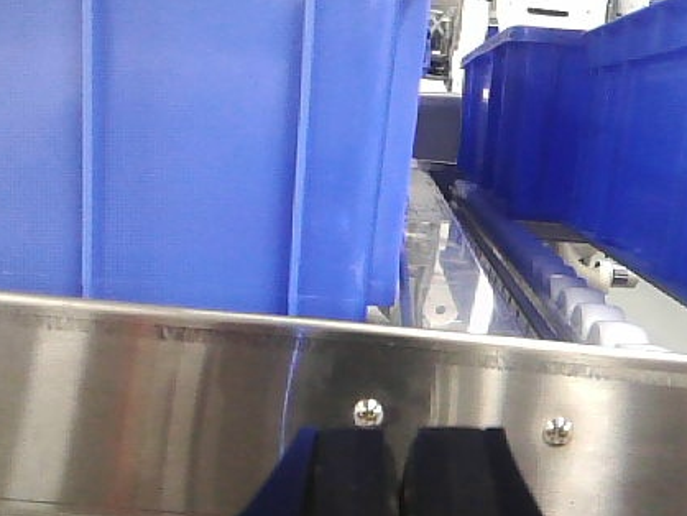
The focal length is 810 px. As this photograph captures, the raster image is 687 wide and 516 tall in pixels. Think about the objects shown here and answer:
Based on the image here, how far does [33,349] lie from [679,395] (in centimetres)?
20.2

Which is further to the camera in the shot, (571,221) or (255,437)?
(571,221)

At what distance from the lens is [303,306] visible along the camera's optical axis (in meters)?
0.276

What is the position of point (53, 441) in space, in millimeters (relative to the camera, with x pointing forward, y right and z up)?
(263, -90, -57)

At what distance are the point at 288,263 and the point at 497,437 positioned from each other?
17.2 cm

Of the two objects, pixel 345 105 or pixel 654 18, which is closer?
pixel 345 105

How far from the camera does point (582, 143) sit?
648mm

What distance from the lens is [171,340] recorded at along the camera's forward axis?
0.848 feet

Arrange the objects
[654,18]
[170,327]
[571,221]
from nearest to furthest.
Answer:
[170,327], [654,18], [571,221]

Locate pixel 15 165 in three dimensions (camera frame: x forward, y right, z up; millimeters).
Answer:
(270, -105, 30)

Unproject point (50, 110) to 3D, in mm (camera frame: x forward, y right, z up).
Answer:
(265, -92, 47)

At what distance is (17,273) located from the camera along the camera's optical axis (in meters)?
0.276

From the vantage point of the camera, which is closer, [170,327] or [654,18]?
[170,327]

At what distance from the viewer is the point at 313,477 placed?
101mm

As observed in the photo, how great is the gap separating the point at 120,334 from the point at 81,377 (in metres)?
0.018

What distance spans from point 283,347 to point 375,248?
4.7 cm

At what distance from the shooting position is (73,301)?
257 millimetres

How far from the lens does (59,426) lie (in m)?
0.262

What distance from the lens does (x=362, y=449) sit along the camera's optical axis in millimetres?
107

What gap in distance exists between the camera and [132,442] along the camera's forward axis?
261 millimetres

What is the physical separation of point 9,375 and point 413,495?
0.201 m

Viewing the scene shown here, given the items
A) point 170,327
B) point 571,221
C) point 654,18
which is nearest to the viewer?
point 170,327

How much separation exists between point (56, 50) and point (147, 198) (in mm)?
52
